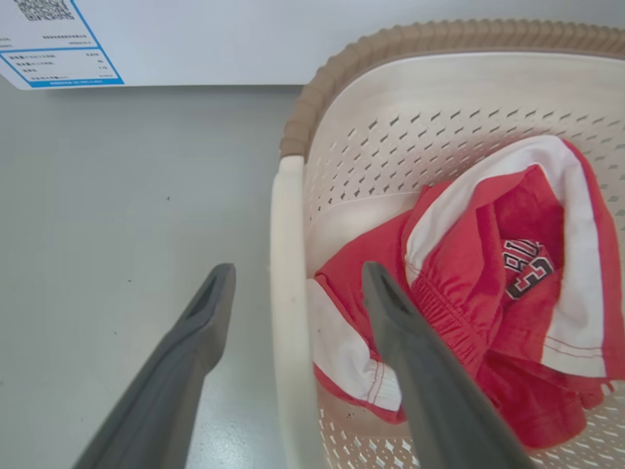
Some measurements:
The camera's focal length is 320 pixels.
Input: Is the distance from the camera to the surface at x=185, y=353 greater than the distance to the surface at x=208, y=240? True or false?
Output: False.
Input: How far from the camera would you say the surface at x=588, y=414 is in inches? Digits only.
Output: 8.8
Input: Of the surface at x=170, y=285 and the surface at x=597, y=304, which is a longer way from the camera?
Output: surface at x=170, y=285
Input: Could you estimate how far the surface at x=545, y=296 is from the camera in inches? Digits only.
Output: 7.8
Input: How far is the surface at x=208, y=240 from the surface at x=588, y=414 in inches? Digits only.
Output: 12.3
